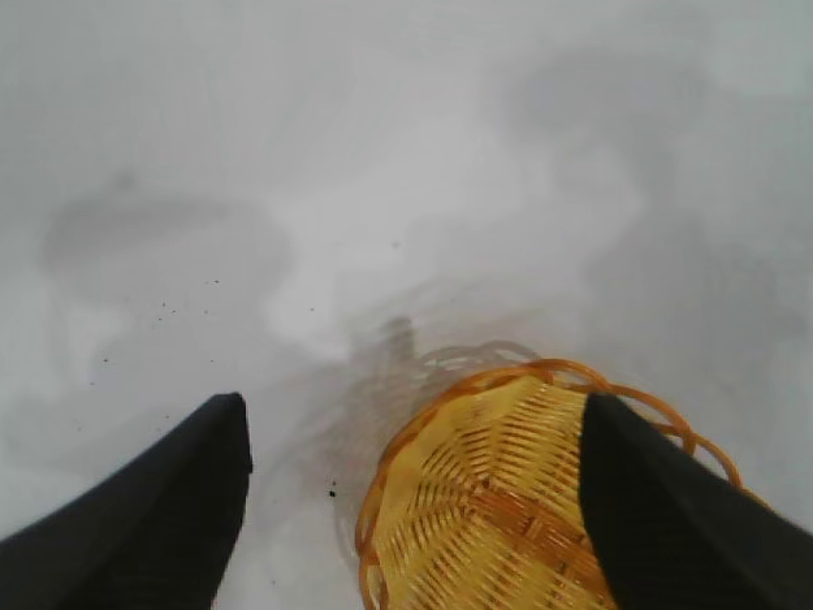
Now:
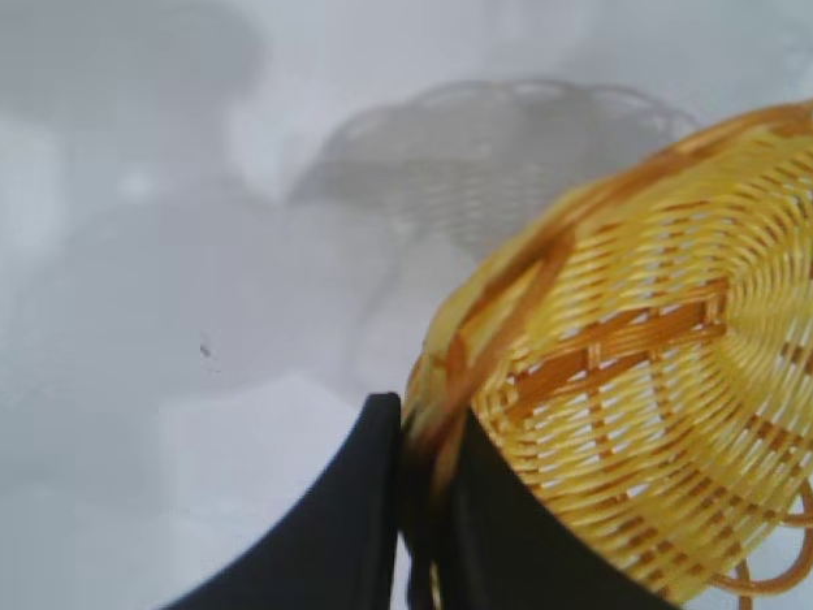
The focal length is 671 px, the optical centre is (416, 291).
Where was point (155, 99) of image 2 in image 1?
[327, 299]
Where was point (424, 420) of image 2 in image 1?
on the gripper
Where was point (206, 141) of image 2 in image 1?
[363, 331]
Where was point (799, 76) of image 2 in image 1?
out of view
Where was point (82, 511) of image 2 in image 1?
out of view
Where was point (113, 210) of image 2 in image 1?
[287, 388]
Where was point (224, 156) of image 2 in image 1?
[376, 344]
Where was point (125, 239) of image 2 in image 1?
[293, 414]
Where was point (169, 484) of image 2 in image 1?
out of view
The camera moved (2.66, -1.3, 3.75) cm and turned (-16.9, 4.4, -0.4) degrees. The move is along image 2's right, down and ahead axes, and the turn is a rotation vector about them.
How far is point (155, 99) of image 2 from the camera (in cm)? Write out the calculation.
Same point in image 1: (327, 299)
Lens distortion: small
Corrected for the turn = (327, 299) rotated by (16.9, -4.4, 0.4) degrees = (269, 94)
Disparity in x = 269 − 155 = 114 px
Pixels from centre = 269 − 416 = -147 px
Depth = (focal length × move right − pixels from centre × move ahead) / disparity = (671 × 2.66 − (-147) × 3.75) / 114 = (1784.86 − (-551.25)) / 114 = 2336.11 / 114 = 20.5 cm
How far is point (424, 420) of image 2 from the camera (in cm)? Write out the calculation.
Same point in image 1: it moves with the camera, so can't triangulate
Depth ≈ 10.8 cm
